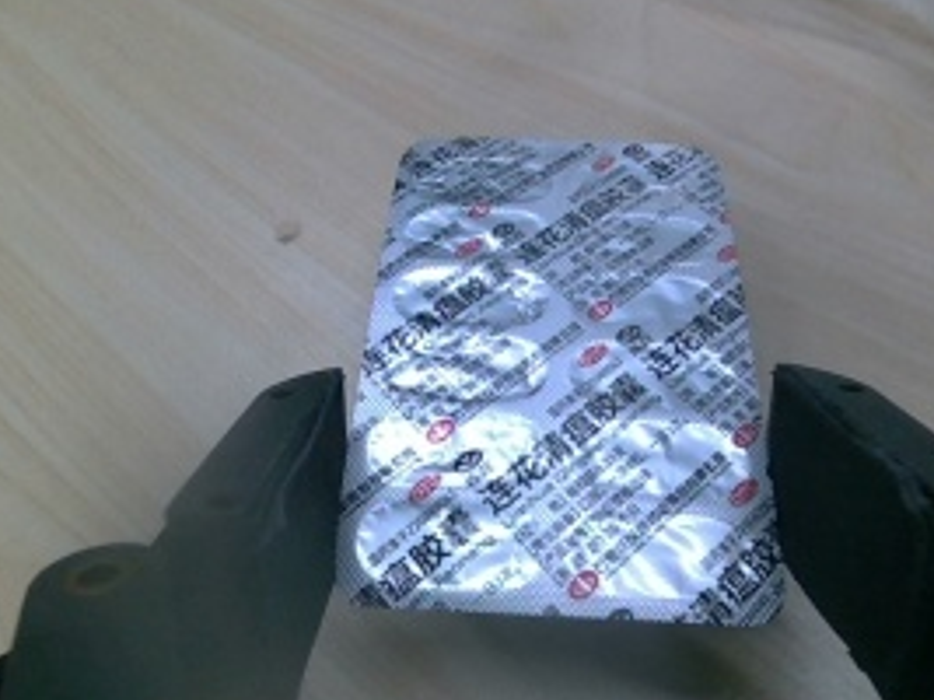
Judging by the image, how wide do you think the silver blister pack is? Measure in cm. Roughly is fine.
5 cm
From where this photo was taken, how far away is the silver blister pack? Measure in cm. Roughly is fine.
9 cm
